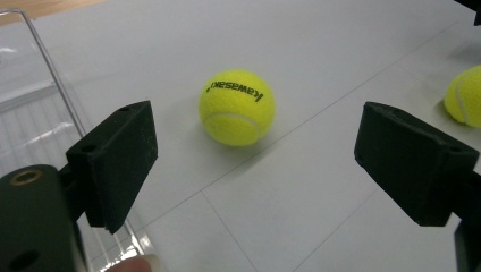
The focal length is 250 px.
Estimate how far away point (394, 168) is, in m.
0.081
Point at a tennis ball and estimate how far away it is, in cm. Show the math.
Location: (236, 101)
Edges: (236, 69), (236, 145)
Size in pixels = 145 − 69 = 76 px
True size ≈ 6.1 cm
Distance = focal length × true size / size in pixels = 250 × 6.1 / 76 = 20.1 cm
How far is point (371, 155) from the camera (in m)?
0.091
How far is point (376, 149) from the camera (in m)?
0.088
